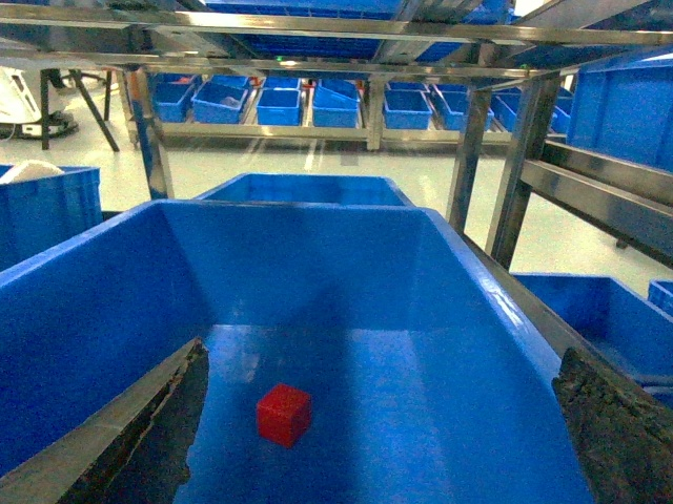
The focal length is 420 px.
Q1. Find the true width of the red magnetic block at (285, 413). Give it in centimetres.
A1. 5.2 centimetres.

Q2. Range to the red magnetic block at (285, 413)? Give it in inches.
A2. 14.3 inches.

